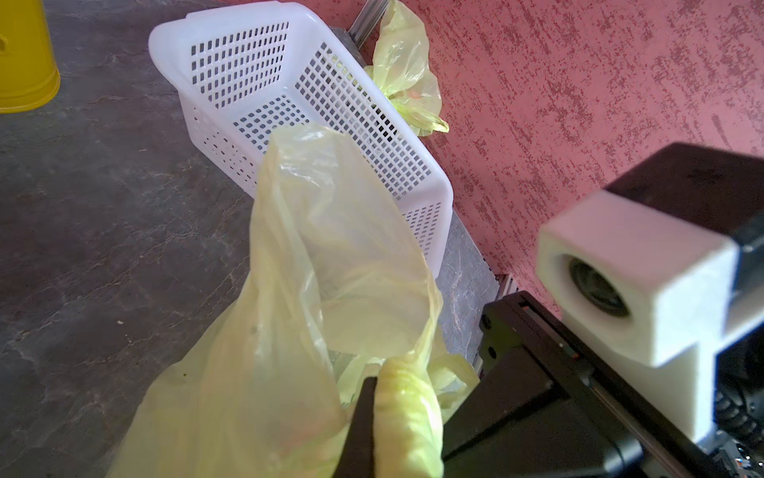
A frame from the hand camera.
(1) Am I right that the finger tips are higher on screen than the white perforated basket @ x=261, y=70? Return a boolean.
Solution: False.
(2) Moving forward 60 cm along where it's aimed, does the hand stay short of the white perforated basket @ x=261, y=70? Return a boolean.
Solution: False
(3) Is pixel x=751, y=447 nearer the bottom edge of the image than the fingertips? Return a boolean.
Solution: True.
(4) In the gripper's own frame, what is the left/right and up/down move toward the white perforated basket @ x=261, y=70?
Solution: Move 15.6 cm left and 11.2 cm up.
